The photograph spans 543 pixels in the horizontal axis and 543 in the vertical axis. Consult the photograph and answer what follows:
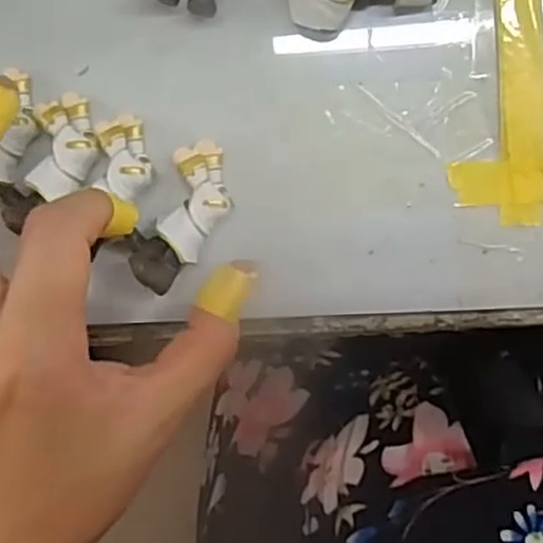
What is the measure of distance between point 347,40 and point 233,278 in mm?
92

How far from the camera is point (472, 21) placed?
9.50 inches

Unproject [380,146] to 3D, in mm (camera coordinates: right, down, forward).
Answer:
(39, -44, 255)

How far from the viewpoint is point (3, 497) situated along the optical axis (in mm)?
220

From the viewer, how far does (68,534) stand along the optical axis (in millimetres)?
231

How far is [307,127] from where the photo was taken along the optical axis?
258 mm

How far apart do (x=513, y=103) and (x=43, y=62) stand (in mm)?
167

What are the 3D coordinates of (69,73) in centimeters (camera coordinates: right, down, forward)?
(-7.4, -7.2, 26.4)

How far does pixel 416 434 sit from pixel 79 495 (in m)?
0.172

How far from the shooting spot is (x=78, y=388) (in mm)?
211

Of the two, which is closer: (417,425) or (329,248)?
(329,248)

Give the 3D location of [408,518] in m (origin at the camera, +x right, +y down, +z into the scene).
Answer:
(0.045, 0.078, 0.253)

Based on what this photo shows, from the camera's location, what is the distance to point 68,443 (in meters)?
0.216

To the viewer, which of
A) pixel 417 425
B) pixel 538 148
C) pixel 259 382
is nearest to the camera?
pixel 538 148

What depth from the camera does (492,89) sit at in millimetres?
244

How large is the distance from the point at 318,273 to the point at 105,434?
0.087m

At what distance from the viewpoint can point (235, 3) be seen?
252mm

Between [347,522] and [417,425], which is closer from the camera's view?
[347,522]

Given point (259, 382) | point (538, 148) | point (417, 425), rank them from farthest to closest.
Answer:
1. point (259, 382)
2. point (417, 425)
3. point (538, 148)

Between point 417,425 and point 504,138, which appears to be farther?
point 417,425

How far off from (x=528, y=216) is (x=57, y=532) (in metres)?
0.177

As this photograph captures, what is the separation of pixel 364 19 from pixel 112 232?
0.369 feet

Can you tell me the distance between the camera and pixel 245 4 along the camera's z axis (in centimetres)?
25.2
